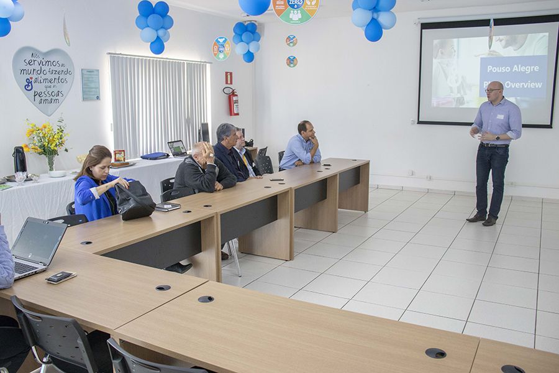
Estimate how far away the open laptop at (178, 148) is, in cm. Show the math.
Opposite edges: (167, 142), (187, 154)
Physical size ~ 36.6 cm
Size in pixels = sqrt((187 - 167)**2 + (154 - 142)**2) = 23 px
Focal length ~ 500 px
Distance = focal length * physical size / size in pixels = 500 * 36.6 / 23 = 795.7 cm
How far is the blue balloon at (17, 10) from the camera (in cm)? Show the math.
Opposite edges: (17, 0), (13, 22)
Physical size ~ 20.7 cm
Size in pixels = sqrt((17 - 13)**2 + (22 - 0)**2) = 22 px
Distance = focal length * physical size / size in pixels = 500 * 20.7 / 22 = 470.5 cm
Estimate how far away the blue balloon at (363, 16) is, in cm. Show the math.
Opposite edges: (351, 16), (372, 16)
Physical size ~ 25.3 cm
Size in pixels = 372 - 351 = 21 px
Distance = focal length * physical size / size in pixels = 500 * 25.3 / 21 = 602.4 cm
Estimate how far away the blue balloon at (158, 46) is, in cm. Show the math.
Opposite edges: (151, 51), (163, 41)
Physical size ~ 21.7 cm
Size in pixels = sqrt((163 - 151)**2 + (51 - 41)**2) = 16 px
Distance = focal length * physical size / size in pixels = 500 * 21.7 / 16 = 678.1 cm
